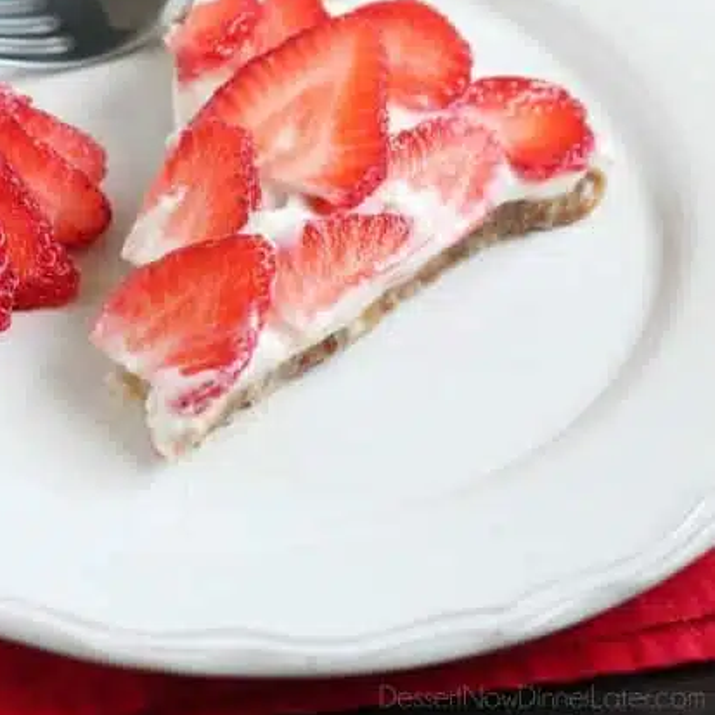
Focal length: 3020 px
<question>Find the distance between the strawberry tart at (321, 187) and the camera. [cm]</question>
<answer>55.8 cm</answer>
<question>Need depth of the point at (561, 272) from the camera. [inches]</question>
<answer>22.3 in</answer>
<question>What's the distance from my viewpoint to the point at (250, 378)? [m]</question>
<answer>0.538 m</answer>
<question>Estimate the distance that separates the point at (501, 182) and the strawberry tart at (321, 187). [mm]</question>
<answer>38 mm</answer>
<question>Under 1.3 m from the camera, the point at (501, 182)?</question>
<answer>yes</answer>
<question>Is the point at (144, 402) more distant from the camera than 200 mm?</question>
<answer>yes</answer>
